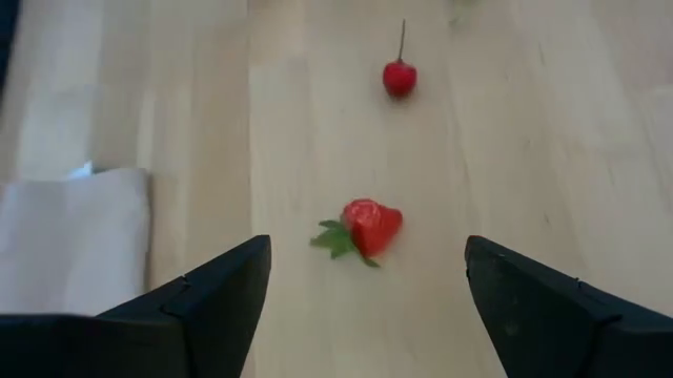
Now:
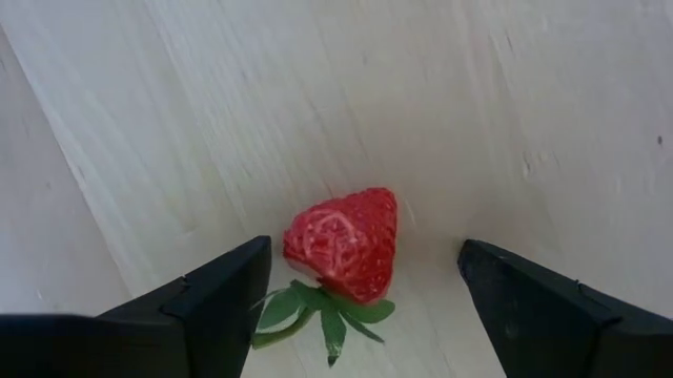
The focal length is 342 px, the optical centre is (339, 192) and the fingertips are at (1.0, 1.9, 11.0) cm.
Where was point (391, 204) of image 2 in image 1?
[402, 215]
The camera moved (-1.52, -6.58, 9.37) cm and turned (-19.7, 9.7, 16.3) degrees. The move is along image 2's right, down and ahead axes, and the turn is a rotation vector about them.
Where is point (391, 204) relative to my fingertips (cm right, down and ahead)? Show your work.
Same point in image 1: (402, 215)
Lens distortion: small
Corrected for the turn = (402, 215) rotated by (19.7, -9.7, -16.3) degrees = (332, 86)
Parallax in y = 86 - 204 = -118 px
Pixels from centre = 86 - 192 = -106 px
Depth = (focal length × move down - pixels from centre × move ahead) / parallax = (342 × (-6.58) - (-106) × 9.37) / (-118) = (-2250.36 - (-993.22)) / (-118) = -1257.14 / (-118) = 10.7 cm
Right of the camera = (x - centre x) × depth / focal length = (391 - 339) × 10.7 / 342 = 1.6 cm
Down from the camera = (y - centre y) × depth / focal length = (204 - 192) × 10.7 / 342 = 0.4 cm
From the fingertips = (right, down, depth) - fingertips = (1.6, 0.4, 10.7) - (1.0, 1.9, 11.0) = (0.6, -1.5, -0.3) cm
If I closed now, would that point be between the fingertips? maybe
